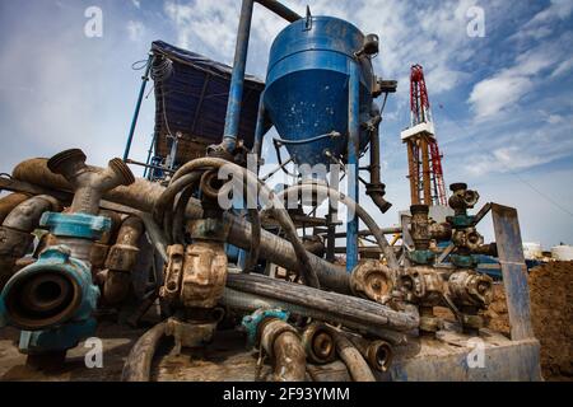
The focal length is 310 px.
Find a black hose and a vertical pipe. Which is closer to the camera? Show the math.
Black hose: at (275, 210), depth ≈ 147.3 cm
Vertical pipe: at (354, 162), depth ≈ 318.7 cm
Compare the depths: 147.3 < 318.7
Answer: black hose
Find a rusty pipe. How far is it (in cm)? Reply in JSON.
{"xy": [194, 209], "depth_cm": 181.1}
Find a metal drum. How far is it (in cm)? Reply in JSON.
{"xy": [316, 88], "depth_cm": 342.4}
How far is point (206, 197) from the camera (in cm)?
135.2
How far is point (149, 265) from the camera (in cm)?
215.9
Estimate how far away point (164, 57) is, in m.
5.024
